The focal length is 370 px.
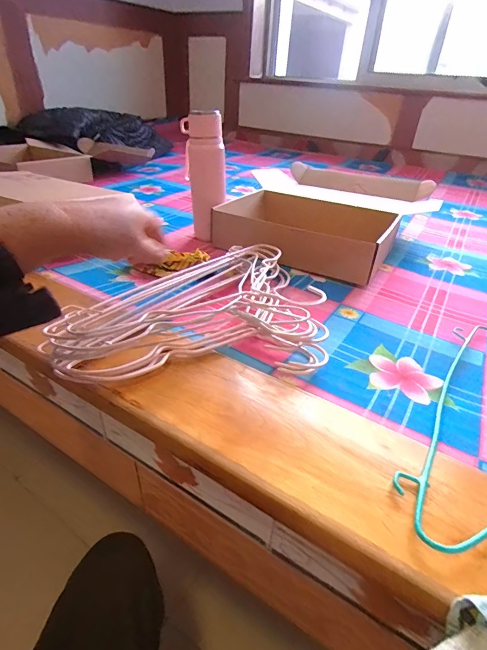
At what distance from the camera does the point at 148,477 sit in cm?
52.0

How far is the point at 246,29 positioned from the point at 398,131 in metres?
0.935

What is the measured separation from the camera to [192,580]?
0.922m

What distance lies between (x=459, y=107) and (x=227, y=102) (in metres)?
1.212

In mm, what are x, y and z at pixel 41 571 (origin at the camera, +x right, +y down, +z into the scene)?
(-573, 699, 1045)

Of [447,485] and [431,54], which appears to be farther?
[431,54]

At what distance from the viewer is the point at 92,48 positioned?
5.553 ft

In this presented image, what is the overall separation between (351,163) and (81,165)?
1293 millimetres

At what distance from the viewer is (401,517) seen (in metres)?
0.308

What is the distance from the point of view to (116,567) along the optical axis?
0.556m

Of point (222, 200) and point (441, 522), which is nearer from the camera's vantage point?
point (441, 522)

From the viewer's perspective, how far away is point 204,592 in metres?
0.903

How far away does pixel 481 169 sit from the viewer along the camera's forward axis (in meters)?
1.626

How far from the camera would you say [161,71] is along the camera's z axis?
6.901 ft

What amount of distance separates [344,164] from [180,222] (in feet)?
3.853

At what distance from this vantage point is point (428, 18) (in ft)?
5.406

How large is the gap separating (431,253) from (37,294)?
2.888ft

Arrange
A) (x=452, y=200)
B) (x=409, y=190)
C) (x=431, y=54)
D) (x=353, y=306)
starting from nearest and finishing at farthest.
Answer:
1. (x=353, y=306)
2. (x=409, y=190)
3. (x=452, y=200)
4. (x=431, y=54)

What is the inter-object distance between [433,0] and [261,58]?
2.711 feet

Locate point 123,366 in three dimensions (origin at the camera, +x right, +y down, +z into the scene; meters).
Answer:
(-0.140, 0.048, 0.426)

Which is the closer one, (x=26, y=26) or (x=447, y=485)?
(x=447, y=485)

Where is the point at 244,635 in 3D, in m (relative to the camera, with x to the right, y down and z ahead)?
(0.002, 0.718, 0.850)

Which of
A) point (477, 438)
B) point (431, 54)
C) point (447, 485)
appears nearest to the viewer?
point (447, 485)
